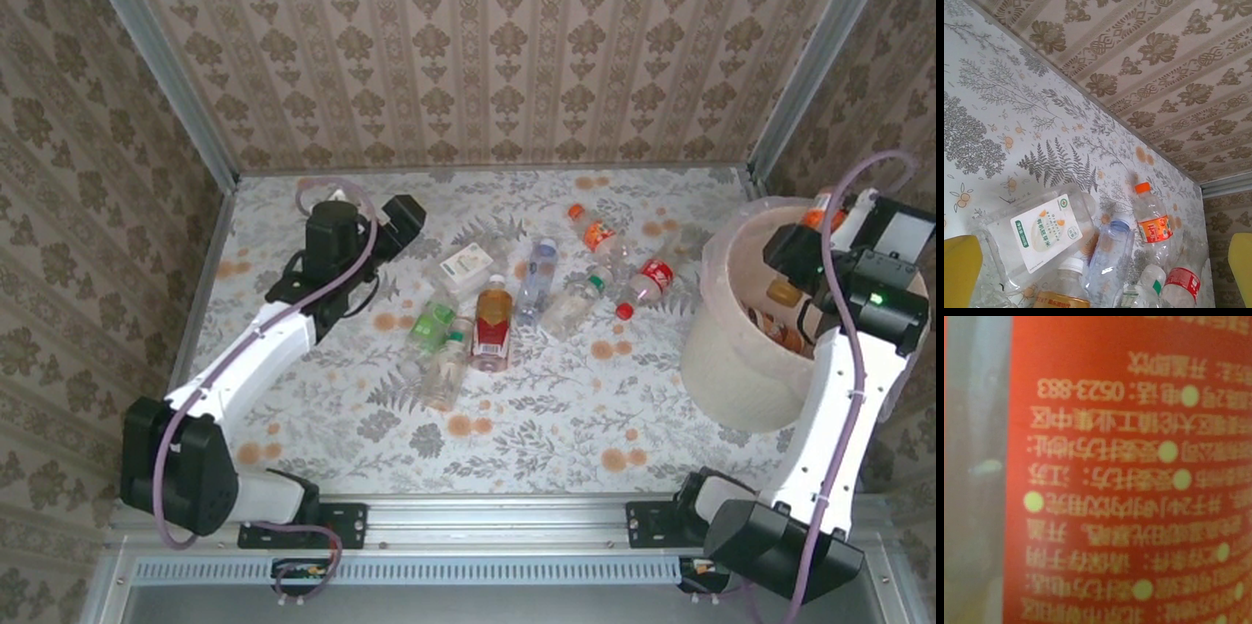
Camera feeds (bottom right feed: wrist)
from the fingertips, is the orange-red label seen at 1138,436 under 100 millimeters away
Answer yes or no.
yes
